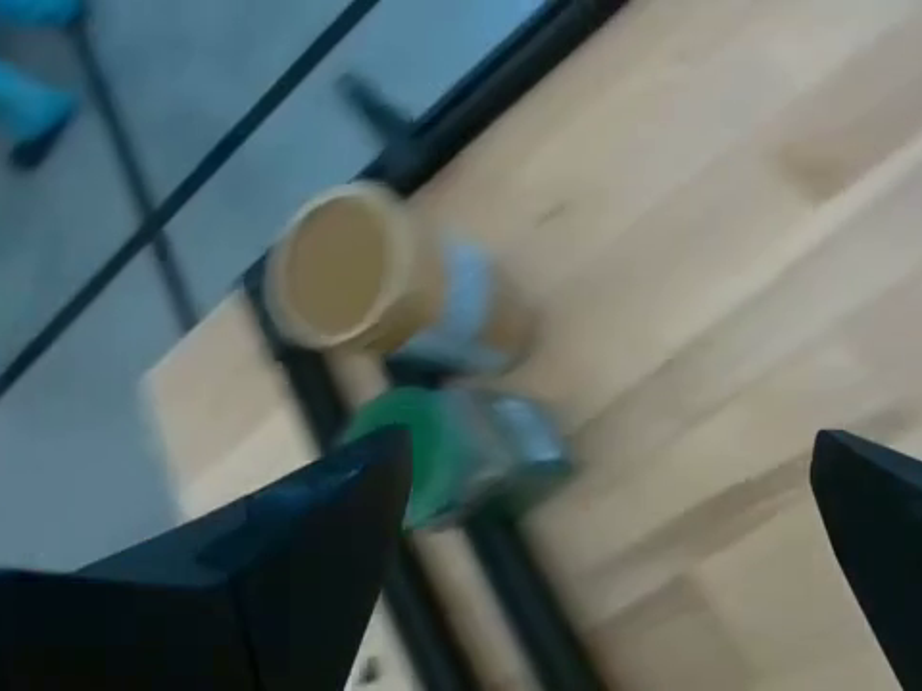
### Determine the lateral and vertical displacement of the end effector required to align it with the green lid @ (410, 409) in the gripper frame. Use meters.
You'd move 0.054 m left and 0.033 m down.

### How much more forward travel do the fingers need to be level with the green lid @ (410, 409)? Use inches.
Looks like 3.6 in.

